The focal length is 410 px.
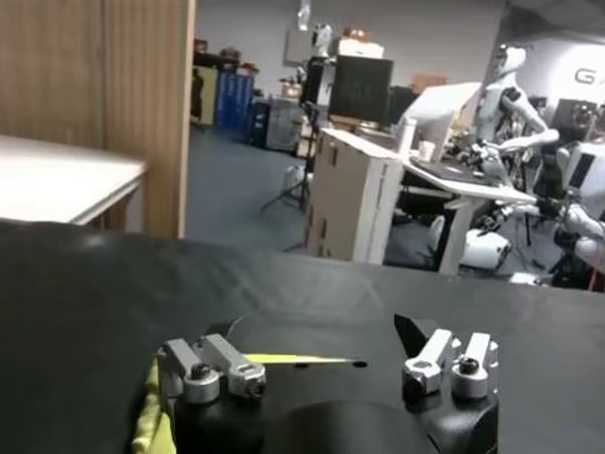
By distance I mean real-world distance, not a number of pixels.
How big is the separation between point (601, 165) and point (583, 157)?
10.2 cm

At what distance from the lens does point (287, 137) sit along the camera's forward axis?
6.306 metres

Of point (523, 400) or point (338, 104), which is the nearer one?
point (523, 400)

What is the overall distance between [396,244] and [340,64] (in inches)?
59.69

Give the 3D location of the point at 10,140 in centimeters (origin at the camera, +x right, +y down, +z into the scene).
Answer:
(-78.9, -23.4, 109.2)

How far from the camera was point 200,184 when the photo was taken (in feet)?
12.844

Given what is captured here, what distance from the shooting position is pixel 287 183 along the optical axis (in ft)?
13.422

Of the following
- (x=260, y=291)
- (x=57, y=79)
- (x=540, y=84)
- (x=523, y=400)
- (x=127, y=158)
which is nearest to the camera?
(x=523, y=400)

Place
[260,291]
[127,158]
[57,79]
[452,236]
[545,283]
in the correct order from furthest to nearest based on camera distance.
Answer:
[545,283]
[452,236]
[57,79]
[127,158]
[260,291]

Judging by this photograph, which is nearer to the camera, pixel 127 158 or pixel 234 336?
pixel 234 336

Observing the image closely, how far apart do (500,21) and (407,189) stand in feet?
15.951

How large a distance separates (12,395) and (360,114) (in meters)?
2.083

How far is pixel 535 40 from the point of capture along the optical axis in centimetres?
666.4

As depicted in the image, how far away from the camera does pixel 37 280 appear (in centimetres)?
46.2

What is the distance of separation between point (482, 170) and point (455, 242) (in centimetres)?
122.8

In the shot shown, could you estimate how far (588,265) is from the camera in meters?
1.984

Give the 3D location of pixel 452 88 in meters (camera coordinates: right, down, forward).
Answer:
(0.975, -0.897, 2.607)

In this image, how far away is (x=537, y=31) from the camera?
6637 millimetres

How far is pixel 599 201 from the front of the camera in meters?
1.819

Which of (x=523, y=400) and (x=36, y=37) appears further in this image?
(x=36, y=37)

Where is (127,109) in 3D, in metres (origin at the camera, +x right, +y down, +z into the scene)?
(-0.525, -0.353, 1.215)

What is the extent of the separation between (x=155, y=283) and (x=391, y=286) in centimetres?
32.5

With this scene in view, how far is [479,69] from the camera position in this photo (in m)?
7.165
